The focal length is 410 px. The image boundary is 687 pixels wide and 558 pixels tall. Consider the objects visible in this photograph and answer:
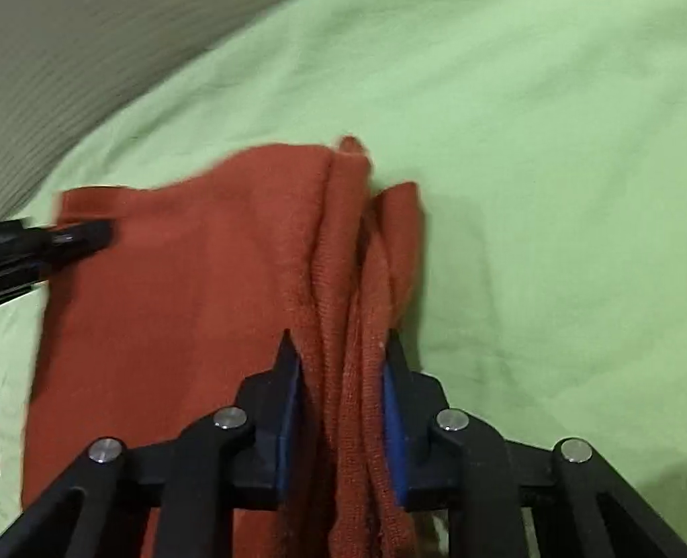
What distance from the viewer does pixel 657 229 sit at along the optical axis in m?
0.113

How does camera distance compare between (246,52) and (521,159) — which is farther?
(246,52)

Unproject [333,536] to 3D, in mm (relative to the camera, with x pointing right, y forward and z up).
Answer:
(-2, 97, -70)

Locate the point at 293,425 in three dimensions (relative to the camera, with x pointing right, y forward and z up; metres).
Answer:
(-0.011, 0.086, -0.032)

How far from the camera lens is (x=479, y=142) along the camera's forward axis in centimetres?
17.0

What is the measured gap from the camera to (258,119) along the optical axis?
0.845 ft

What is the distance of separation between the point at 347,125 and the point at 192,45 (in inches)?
7.58

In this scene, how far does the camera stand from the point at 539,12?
0.561 feet

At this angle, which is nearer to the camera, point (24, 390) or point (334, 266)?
point (334, 266)

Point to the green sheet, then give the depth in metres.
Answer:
(645, 127), 0.126 metres

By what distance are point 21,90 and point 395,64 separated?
39.8 cm

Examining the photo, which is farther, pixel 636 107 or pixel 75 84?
pixel 75 84

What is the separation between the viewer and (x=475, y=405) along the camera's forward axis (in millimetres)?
130

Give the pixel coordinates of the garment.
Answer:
[208,275]

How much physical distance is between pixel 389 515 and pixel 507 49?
8.23 inches

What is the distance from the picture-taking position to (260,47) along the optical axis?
0.900 feet

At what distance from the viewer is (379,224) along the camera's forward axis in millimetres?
144

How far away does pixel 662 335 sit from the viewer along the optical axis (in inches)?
3.98

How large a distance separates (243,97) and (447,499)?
281 millimetres
